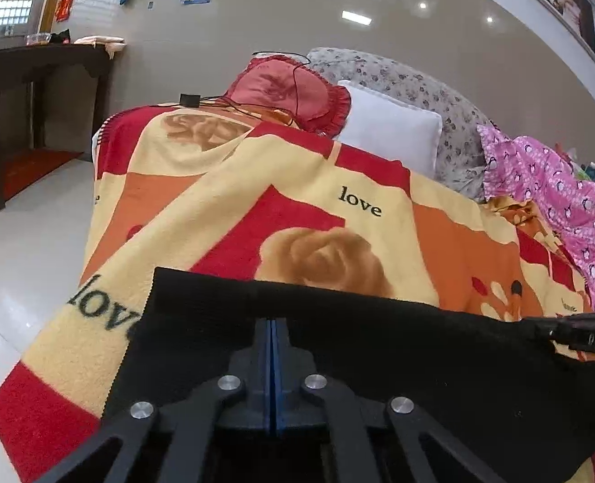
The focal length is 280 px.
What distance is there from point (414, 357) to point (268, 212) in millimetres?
169

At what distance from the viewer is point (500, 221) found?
0.379 m

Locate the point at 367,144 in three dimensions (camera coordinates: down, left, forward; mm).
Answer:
(-305, -225, 831)

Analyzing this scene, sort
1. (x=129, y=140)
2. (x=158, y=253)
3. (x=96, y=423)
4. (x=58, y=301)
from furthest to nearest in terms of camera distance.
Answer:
(x=58, y=301), (x=129, y=140), (x=158, y=253), (x=96, y=423)

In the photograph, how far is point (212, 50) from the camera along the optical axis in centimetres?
115.5

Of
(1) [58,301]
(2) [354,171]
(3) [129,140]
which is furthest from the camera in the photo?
(1) [58,301]

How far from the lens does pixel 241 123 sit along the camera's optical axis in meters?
0.543

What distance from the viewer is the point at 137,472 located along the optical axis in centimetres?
3.8

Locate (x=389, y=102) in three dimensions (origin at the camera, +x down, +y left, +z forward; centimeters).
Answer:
(-49.0, -33.5, 86.8)

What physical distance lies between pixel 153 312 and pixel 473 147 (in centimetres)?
123.7

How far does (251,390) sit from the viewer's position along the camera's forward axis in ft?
0.233

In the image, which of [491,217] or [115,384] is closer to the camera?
[115,384]

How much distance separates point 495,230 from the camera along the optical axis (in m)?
0.358

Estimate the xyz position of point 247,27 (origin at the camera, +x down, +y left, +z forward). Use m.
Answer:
(-1.079, 0.212, 1.086)

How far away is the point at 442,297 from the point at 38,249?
1.221 meters

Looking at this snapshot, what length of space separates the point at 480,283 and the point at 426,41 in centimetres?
132.3

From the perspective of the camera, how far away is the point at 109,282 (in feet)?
0.400

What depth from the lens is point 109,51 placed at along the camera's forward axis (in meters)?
1.065

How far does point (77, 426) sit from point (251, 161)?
10.71 inches

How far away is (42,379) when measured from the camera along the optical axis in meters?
0.068

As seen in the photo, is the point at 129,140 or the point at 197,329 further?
the point at 129,140

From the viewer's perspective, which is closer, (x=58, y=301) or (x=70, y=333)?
(x=70, y=333)

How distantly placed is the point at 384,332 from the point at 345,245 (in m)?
0.110
